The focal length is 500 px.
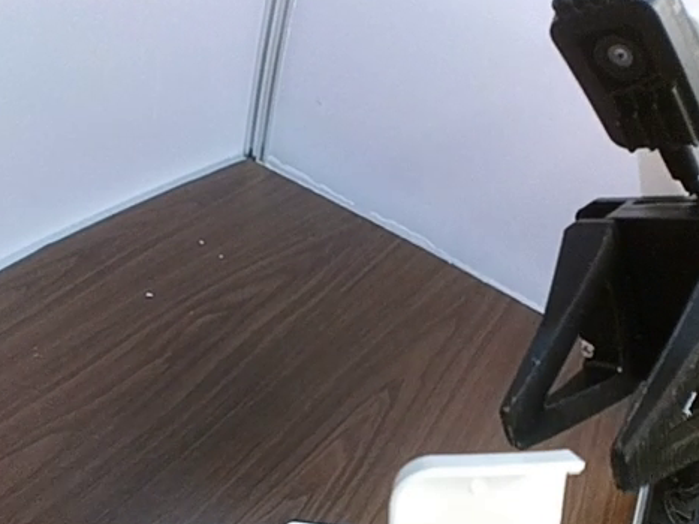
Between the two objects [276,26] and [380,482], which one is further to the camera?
[276,26]

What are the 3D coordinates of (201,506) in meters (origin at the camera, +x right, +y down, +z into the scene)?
(-0.116, 0.183, 0.340)

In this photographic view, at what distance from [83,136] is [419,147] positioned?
454 mm

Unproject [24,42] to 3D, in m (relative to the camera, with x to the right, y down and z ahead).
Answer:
(-0.349, -0.238, 0.433)

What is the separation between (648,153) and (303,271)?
0.48m

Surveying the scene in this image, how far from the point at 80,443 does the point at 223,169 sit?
50.2 cm

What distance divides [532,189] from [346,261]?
10.29 inches

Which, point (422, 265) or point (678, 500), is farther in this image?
point (422, 265)

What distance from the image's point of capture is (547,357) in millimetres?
126

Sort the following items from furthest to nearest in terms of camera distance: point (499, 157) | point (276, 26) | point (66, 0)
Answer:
point (276, 26)
point (499, 157)
point (66, 0)

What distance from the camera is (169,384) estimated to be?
1.405 feet

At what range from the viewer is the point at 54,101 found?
501mm

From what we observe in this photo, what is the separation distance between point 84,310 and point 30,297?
7.0cm

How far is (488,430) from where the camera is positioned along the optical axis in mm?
454

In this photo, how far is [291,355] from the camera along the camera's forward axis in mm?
485

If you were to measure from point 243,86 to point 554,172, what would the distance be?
19.35 inches

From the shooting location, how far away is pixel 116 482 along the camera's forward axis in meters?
0.34

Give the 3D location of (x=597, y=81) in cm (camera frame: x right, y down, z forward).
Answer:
(6.7, -5.1, 12.1)

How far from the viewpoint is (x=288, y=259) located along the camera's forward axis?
0.61 meters

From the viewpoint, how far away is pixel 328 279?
1.958 feet

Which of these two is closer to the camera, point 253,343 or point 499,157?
point 253,343

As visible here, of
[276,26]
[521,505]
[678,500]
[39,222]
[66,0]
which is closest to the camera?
[521,505]

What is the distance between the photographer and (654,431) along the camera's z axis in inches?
3.73
